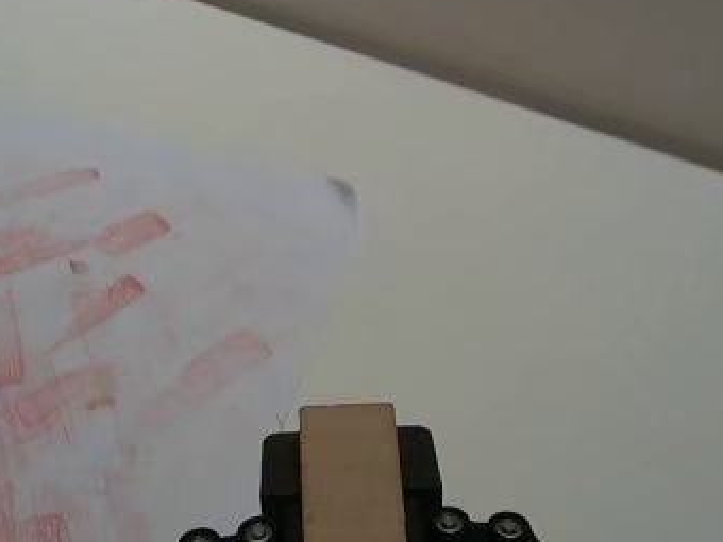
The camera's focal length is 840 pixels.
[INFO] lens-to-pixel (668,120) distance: 0.301m
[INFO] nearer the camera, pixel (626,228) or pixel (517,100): Pixel (626,228)
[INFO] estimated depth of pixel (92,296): 0.246m
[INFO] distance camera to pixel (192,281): 0.253m
